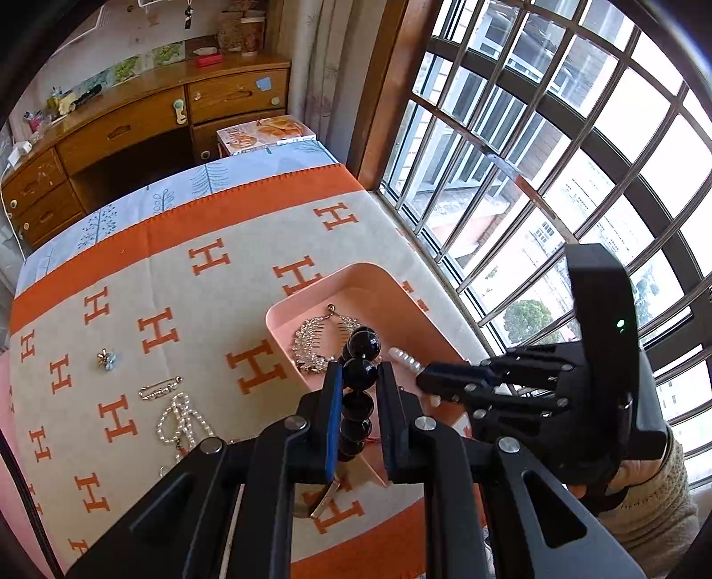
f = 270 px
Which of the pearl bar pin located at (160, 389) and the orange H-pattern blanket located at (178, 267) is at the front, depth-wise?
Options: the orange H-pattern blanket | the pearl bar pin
the pearl bar pin
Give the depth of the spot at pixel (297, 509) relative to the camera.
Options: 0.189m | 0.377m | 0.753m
0.189m
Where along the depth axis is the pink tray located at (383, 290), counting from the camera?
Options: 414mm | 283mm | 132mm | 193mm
283mm
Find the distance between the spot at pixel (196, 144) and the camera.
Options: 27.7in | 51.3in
27.7in
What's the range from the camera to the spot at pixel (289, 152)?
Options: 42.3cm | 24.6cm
42.3cm
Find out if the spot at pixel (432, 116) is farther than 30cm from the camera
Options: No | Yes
Yes
